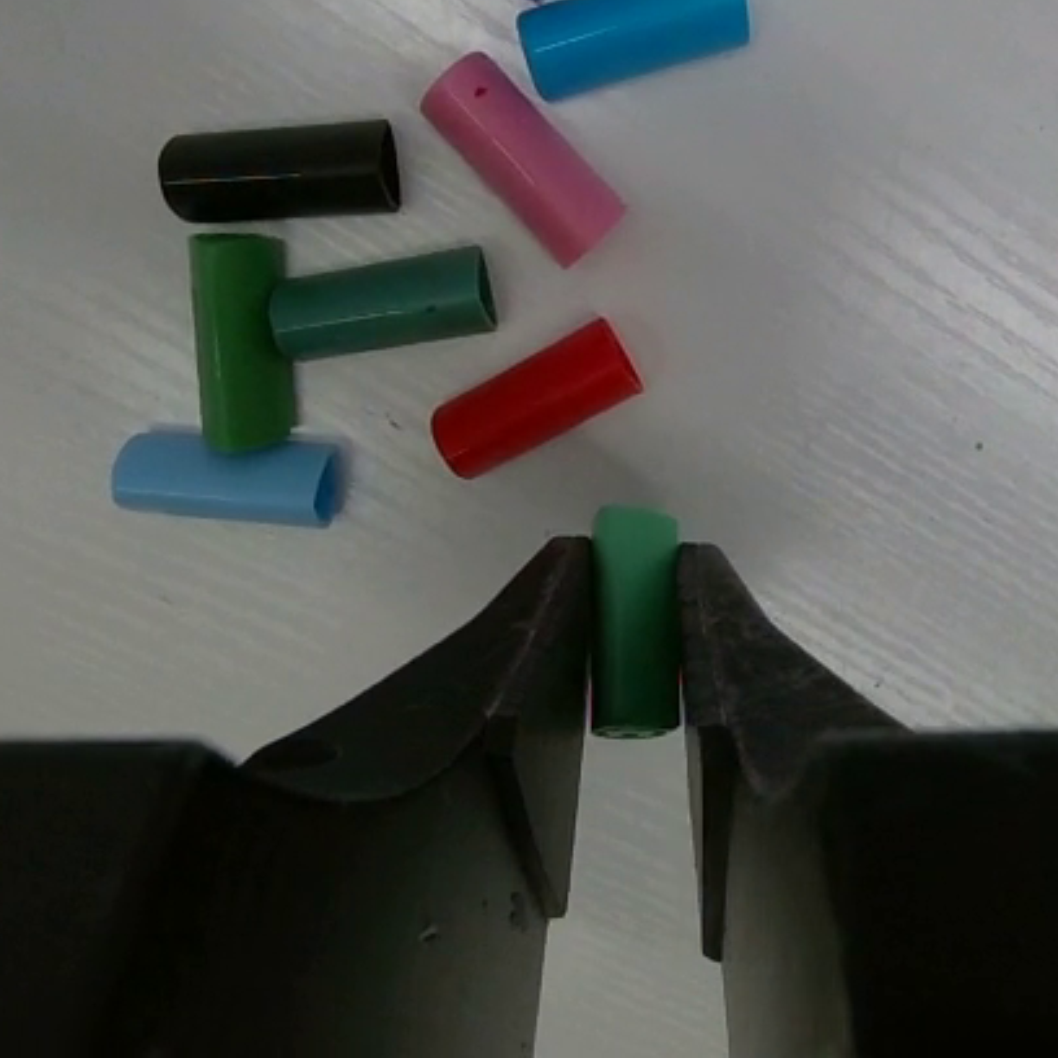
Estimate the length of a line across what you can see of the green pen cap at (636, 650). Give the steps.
Actual size ≈ 3.0 cm
Opposite edges: (635, 506), (638, 737)
Size in pixels = sqrt((638 - 635)^2 + (737 - 506)^2) = 231 px
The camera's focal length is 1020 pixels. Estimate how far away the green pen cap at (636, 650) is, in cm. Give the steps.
Distance from the camera = focal length * actual size / size in pixels = 1020 * 3.0 / 231 = 13.2 cm
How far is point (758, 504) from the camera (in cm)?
16.1
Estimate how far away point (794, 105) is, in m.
0.144
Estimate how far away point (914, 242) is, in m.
0.150
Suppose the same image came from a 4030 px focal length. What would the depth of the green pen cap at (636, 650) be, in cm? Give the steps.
Distance from the camera = focal length * actual size / size in pixels = 4030 * 3.0 / 231 = 52.3 cm
